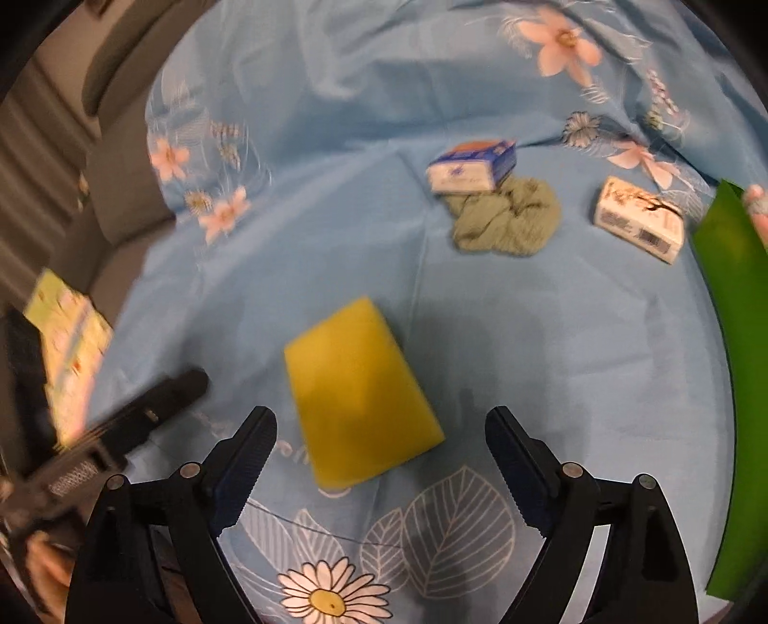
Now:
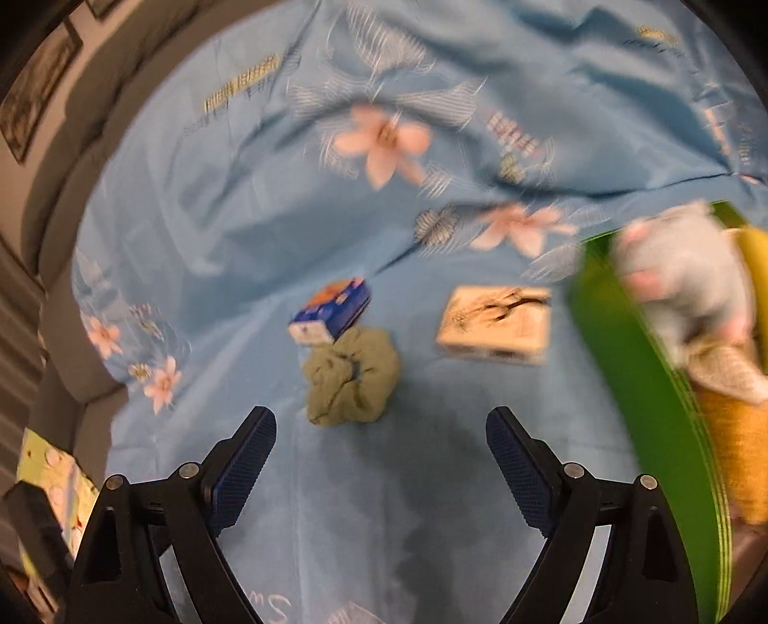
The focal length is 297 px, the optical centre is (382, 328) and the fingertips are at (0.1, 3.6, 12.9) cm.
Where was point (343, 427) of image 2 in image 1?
[487, 255]
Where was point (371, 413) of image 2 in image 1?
[533, 244]
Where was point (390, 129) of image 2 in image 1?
[571, 35]
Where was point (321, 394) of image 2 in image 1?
[479, 214]
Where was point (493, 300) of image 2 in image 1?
[642, 195]
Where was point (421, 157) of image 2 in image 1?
[591, 69]
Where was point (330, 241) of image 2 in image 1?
[481, 104]
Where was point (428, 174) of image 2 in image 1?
[593, 84]
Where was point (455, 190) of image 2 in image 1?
[610, 107]
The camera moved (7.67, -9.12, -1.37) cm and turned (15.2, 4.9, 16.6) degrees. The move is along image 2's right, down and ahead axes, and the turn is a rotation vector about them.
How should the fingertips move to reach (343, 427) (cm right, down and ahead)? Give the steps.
In image 1: (487, 255)
Lens distortion: too large to triangulate
Depth ≈ 22.1 cm
Right of the camera ≈ -3.0 cm
Down from the camera ≈ 7.8 cm
From the fingertips = (right, down, depth) - fingertips = (-3.0, 7.8, 22.1) - (0.1, 3.6, 12.9) = (-3.1, 4.2, 9.2) cm
Between the fingers? no
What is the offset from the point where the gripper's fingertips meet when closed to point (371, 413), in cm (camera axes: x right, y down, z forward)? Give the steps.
In image 1: (533, 244)
Lens distortion: too large to triangulate
Depth ≈ 20.3 cm
Right of the camera ≈ -0.7 cm
Down from the camera ≈ 6.0 cm
From the fingertips = (right, down, depth) - fingertips = (-0.7, 6.0, 20.3) - (0.1, 3.6, 12.9) = (-0.8, 2.4, 7.4) cm
Between the fingers? no
